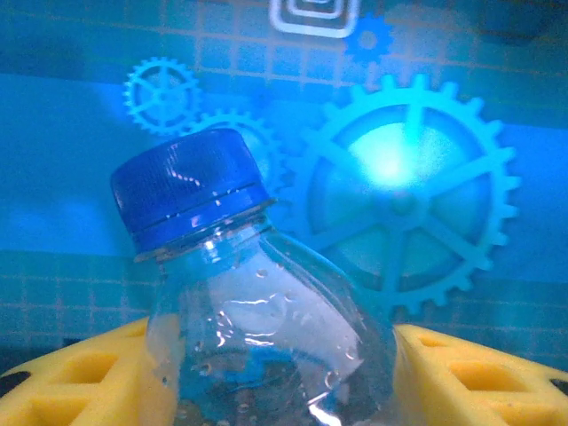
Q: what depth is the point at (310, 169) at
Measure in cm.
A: 39.4 centimeters.
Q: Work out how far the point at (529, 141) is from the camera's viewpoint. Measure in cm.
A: 40.3 centimeters.
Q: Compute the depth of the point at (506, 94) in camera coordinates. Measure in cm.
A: 39.1 centimeters.
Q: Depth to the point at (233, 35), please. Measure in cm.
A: 36.2 centimeters.
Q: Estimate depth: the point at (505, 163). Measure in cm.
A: 40.6 centimeters.
